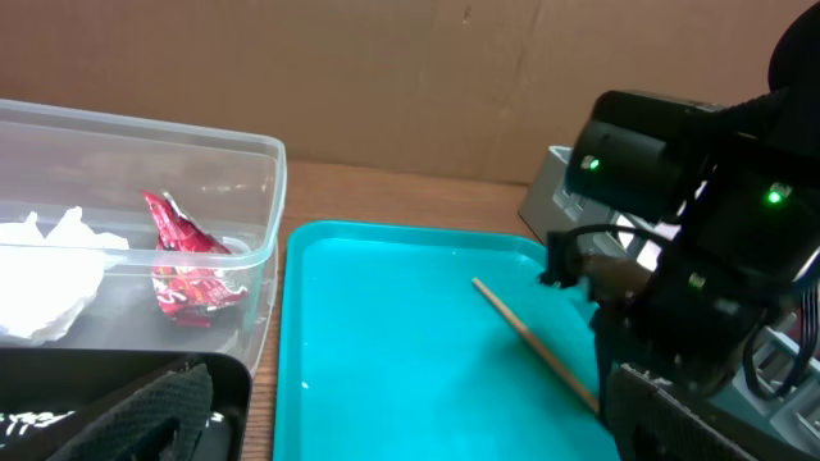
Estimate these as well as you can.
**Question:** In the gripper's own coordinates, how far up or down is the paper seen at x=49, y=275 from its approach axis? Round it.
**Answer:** down: 0.04 m

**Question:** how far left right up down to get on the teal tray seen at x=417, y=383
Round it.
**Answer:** right: 0.00 m and down: 0.16 m

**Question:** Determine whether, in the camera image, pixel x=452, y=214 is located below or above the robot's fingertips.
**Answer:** above

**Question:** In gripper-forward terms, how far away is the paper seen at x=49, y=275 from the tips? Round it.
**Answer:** about 0.11 m

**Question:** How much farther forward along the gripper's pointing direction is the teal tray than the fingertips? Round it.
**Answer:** about 0.15 m

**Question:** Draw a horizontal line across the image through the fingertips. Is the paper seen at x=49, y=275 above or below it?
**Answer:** above

